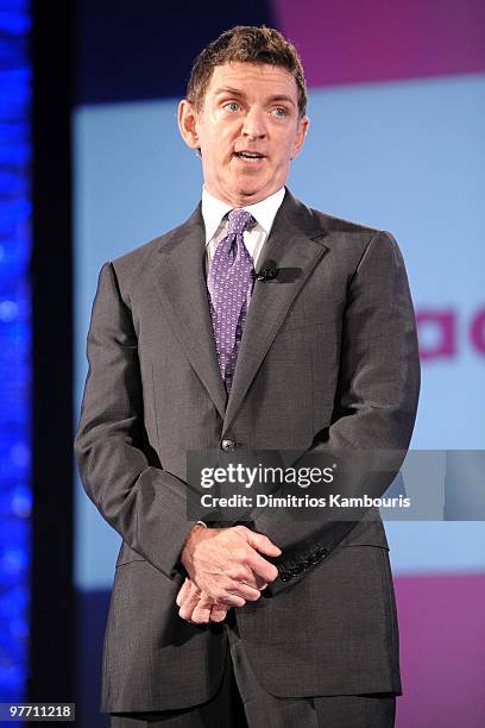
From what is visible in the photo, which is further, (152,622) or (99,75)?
(99,75)

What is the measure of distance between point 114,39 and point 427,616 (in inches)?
69.8

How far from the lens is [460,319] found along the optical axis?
555 cm

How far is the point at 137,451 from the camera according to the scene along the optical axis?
442cm

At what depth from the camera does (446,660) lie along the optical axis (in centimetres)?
559

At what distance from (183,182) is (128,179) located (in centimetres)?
18

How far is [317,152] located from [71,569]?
1303 mm

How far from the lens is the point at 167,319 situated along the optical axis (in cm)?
454

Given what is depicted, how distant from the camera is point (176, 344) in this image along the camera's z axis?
4.50m

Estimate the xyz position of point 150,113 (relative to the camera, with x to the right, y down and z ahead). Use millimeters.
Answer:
(-247, -670, 5883)

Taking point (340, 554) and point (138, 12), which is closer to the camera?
point (340, 554)

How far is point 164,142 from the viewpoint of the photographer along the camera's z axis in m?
5.86

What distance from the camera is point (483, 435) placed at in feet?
17.9

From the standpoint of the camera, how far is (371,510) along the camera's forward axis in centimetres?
433

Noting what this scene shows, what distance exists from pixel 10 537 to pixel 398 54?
1693mm

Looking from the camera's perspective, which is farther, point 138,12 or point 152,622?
point 138,12

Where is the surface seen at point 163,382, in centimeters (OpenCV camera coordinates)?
(-16, 4, 452)

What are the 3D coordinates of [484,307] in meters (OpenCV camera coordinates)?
(0.61, -0.14, 5.53)

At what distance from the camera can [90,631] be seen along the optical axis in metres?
5.95

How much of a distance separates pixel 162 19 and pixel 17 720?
191 centimetres

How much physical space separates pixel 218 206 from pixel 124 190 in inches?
47.4
